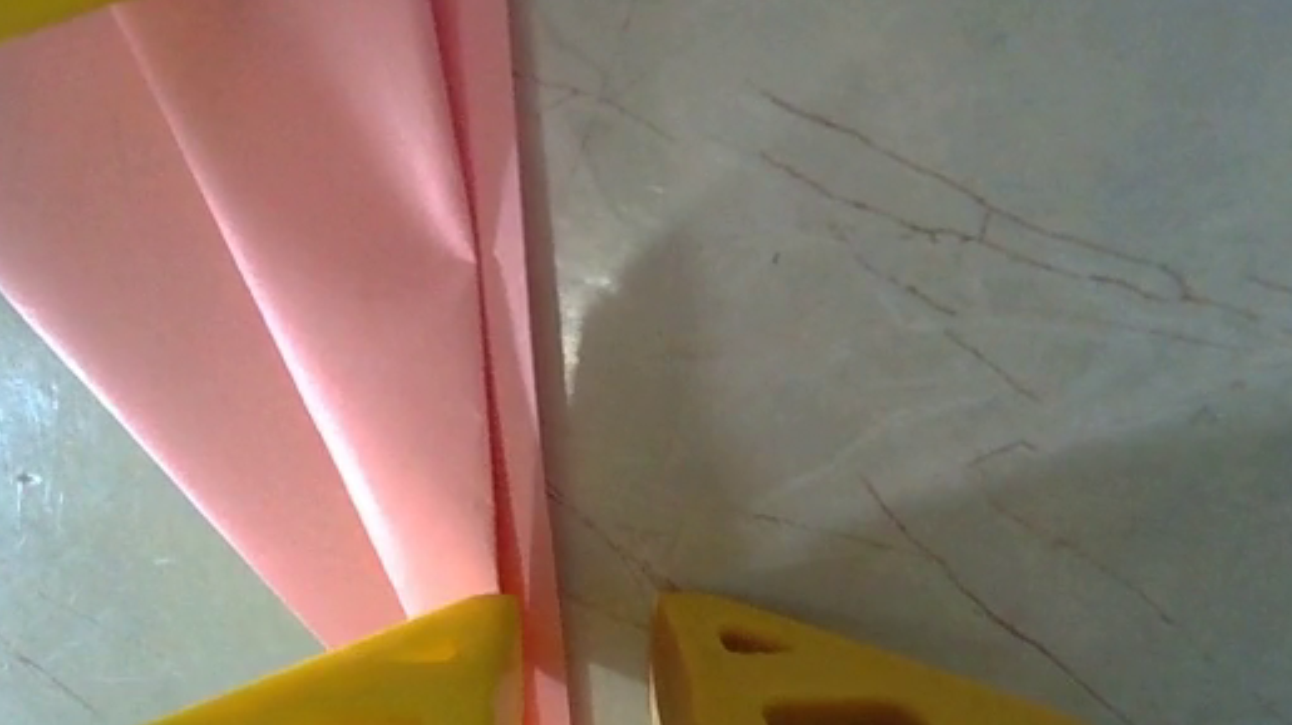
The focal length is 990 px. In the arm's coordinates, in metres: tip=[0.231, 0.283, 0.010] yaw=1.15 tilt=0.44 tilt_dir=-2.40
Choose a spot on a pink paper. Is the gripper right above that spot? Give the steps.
Pink paper: pixel (237, 184)
Spot straight below the gripper: (600, 631)
Offset right in the picture ≈ -0.036 m
Offset up in the picture ≈ 0.042 m
Picture right, in the arm's axes = (cos(yaw), sin(yaw)) = (cos(1.15), sin(1.15)) = (0.408, 0.913)
Picture up, in the arm's axes = (-sin(yaw), cos(yaw)) = (-0.913, 0.408)
Move = offset right × picture right + offset up × picture up = -0.036 × (0.408, 0.913) + 0.042 × (-0.913, 0.408) = (-0.053, -0.016) m
New position = tip + move = (0.231, 0.283) + (-0.053, -0.016) = (0.178, 0.267) m
Length of the move = √((-0.053)² + (-0.016)²) = 0.055 m
Lined up (within 0.02 m)? 0.055 ≥ 0.02, so no
